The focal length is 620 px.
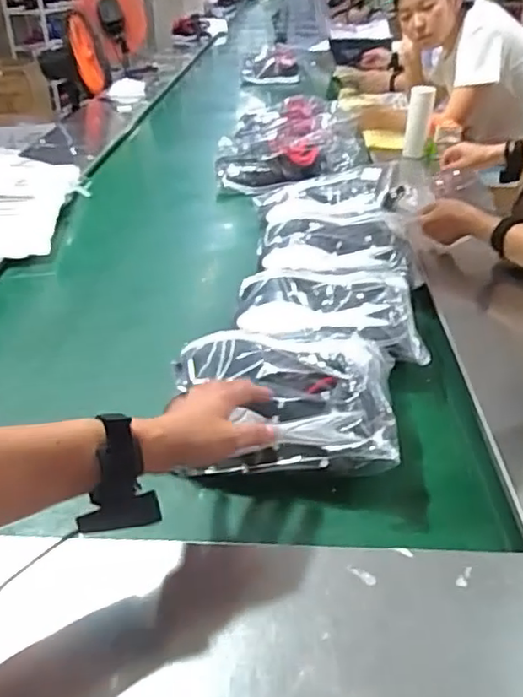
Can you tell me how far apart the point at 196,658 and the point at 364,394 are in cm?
33.3

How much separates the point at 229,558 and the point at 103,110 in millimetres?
2506

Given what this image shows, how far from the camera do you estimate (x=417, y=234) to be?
1259mm

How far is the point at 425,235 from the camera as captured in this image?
1251 mm

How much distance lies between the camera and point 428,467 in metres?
0.739

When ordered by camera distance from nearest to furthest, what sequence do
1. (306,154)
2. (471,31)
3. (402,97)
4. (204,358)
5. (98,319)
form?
1. (204,358)
2. (98,319)
3. (306,154)
4. (471,31)
5. (402,97)

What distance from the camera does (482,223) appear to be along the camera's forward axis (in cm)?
114.6

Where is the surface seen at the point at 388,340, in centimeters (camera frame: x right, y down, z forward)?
(17.6, -1.0, 87.4)

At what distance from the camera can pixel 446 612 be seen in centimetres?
52.8

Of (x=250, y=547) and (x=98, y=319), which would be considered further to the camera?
(x=98, y=319)

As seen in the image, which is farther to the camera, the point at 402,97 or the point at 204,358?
the point at 402,97

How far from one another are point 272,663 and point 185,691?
73 millimetres

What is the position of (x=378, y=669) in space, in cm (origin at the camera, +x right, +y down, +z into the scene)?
(9.5, 25.9, 48.3)

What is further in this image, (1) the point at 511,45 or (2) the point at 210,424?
(1) the point at 511,45

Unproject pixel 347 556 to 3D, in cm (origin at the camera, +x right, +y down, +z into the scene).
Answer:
(8.2, 20.0, 58.3)

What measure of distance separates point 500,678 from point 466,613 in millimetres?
62

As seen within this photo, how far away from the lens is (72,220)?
59.86 inches

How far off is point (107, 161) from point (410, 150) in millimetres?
902

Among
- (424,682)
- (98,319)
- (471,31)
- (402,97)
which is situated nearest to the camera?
(424,682)

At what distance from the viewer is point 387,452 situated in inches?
25.95

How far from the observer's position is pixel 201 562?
582 mm

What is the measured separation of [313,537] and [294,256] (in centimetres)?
61.4

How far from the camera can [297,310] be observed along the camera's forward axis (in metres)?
0.943
